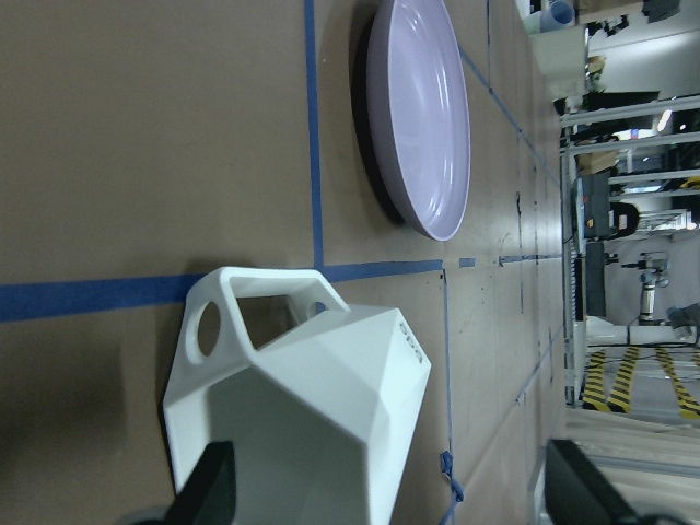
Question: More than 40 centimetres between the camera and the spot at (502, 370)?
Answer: yes

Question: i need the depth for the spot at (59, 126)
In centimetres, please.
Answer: Its depth is about 14.9 centimetres.

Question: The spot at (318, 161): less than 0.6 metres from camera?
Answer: yes

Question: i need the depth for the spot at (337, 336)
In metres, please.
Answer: Estimated at 0.195 metres.

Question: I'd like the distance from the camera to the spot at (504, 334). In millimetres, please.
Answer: 772 millimetres from the camera.

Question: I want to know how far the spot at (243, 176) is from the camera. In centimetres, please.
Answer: Close to 22.4 centimetres.

